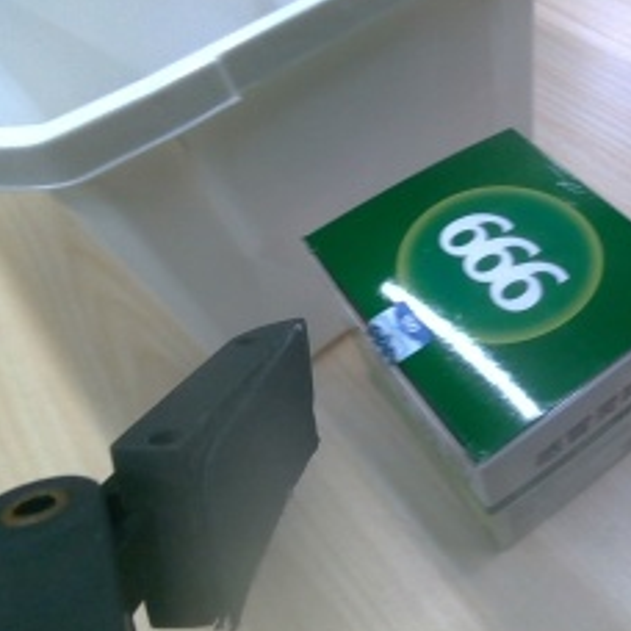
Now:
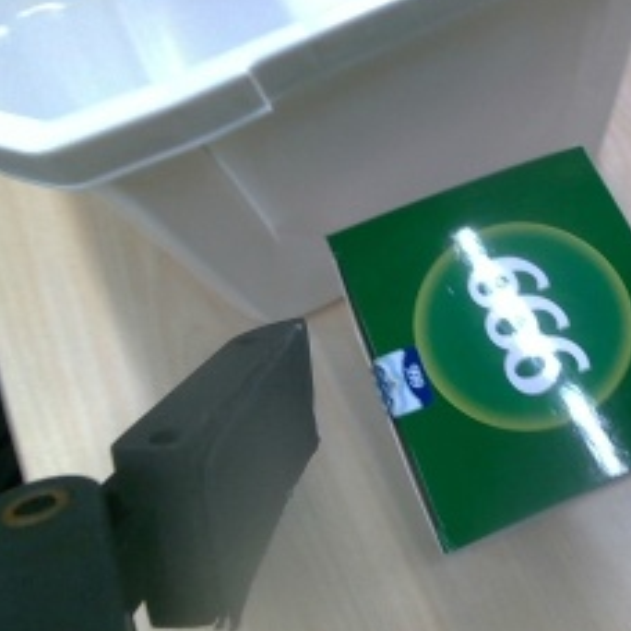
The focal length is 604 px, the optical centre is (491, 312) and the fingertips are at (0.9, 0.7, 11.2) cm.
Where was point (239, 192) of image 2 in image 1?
[211, 194]
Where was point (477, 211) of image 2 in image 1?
[436, 188]
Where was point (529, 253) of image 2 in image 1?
[491, 207]
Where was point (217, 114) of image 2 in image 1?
[193, 103]
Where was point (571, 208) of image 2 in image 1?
[520, 171]
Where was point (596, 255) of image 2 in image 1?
[550, 199]
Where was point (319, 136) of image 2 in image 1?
[283, 139]
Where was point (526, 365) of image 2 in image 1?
[509, 289]
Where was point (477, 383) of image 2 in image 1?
[468, 313]
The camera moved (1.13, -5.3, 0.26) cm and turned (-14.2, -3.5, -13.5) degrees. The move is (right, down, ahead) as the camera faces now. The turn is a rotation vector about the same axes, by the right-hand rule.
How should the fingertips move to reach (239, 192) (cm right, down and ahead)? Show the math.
Same point in image 1: (211, 194)
Lens distortion: small
Corrected for the turn = (211, 194) rotated by (14.2, 3.5, 13.5) degrees = (285, -31)
Shift in y = -31 - 192 = -223 px
Pixels from centre = -31 - 312 = -343 px
Depth = (focal length * move down - pixels from centre * move ahead) / shift = (604 * (-5.3) - (-343) * 0.26) / (-223) = (-3201.2 - (-89.18)) / (-223) = -3112.02 / (-223) = 14.0 cm
Right of the camera = (x - centre x) * depth / focal length = (239 - 491) * 14.0 / 604 = -5.8 cm
Down from the camera = (y - centre y) * depth / focal length = (192 - 312) * 14.0 / 604 = -2.8 cm
From the fingertips = (right, down, depth) - fingertips = (-5.8, -2.8, 14.0) - (0.9, 0.7, 11.2) = (-6.7, -3.5, 2.8) cm
Is that point where the fingertips would close? no
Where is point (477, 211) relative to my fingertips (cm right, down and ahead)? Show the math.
Same point in image 1: (436, 188)
Lens distortion: small
Corrected for the turn = (436, 188) rotated by (14.2, 3.5, 13.5) degrees = (521, 16)
Shift in y = 16 - 211 = -195 px
Pixels from centre = 16 - 312 = -296 px
Depth = (focal length * move down - pixels from centre * move ahead) / shift = (604 * (-5.3) - (-296) * 0.26) / (-195) = (-3201.2 - (-76.96)) / (-195) = -3124.24 / (-195) = 16.0 cm
Right of the camera = (x - centre x) * depth / focal length = (477 - 491) * 16.0 / 604 = -0.4 cm
Down from the camera = (y - centre y) * depth / focal length = (211 - 312) * 16.0 / 604 = -2.7 cm
From the fingertips = (right, down, depth) - fingertips = (-0.4, -2.7, 16.0) - (0.9, 0.7, 11.2) = (-1.3, -3.4, 4.8) cm
Is that point where the fingertips would close? no
